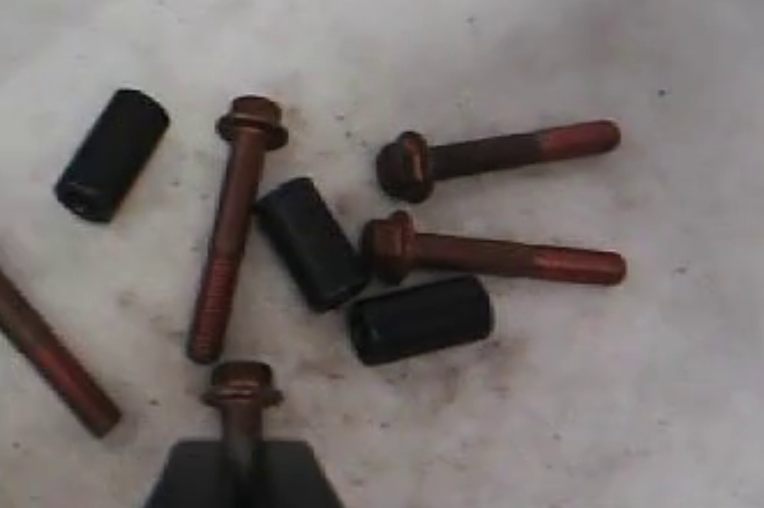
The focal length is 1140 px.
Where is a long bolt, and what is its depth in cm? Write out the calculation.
Pixel: (243, 393)
Endpoints: (208, 393), (261, 420)
Size in the image = √((261 - 208)² + (420 - 393)²) = 59 px
Actual size ≈ 1.5 cm
Distance from the camera = focal length · actual size / size in the image = 1140 · 1.5 / 59 = 29.0 cm
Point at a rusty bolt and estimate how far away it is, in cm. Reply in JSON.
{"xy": [412, 165], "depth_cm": 30.9}
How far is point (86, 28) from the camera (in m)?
0.33
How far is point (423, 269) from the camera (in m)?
0.31
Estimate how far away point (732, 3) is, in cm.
36.7
